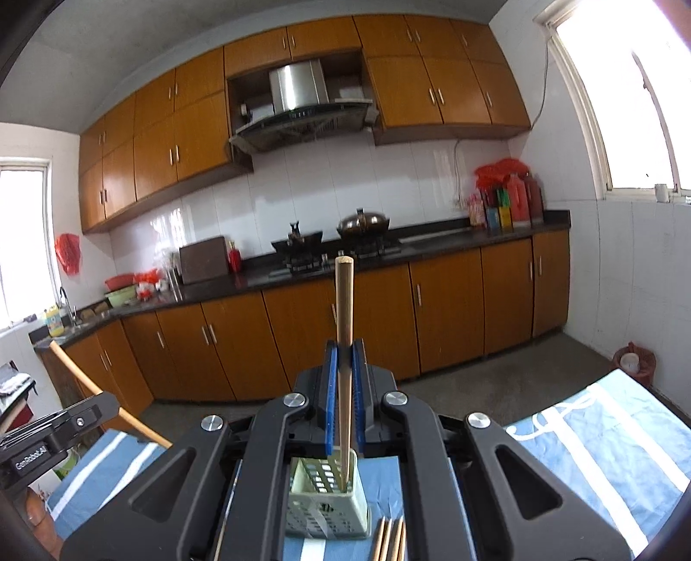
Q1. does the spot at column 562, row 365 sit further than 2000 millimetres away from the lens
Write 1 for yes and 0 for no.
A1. 0

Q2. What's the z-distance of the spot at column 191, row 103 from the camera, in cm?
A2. The camera is 124.6 centimetres from the spot at column 191, row 103.

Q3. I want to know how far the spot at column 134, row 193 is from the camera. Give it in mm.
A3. Roughly 1364 millimetres from the viewpoint.

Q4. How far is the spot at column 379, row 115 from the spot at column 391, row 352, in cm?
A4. I get 137.0 centimetres.

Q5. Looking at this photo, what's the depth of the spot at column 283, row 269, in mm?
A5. Roughly 1520 millimetres from the viewpoint.

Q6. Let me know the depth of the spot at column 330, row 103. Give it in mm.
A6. Somewhere near 1206 millimetres.

